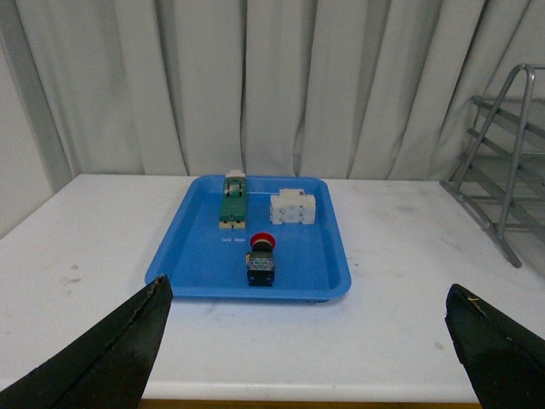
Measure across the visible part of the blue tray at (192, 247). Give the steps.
True span ≈ 25.9 cm
Edge pixels: (166, 235), (342, 241)
Span in pixels = √((342 - 166)² + (241 - 235)²) = 176 px
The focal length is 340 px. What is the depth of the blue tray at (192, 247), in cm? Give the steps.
Distance from the camera = focal length × true span / span in pixels = 340 × 25.9 / 176 = 50.0 cm
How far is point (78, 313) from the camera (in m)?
0.421
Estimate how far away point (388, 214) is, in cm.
62.9
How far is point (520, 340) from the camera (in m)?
0.075
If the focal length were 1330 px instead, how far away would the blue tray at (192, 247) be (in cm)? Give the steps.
Distance from the camera = focal length × true span / span in pixels = 1330 × 25.9 / 176 = 195.7 cm
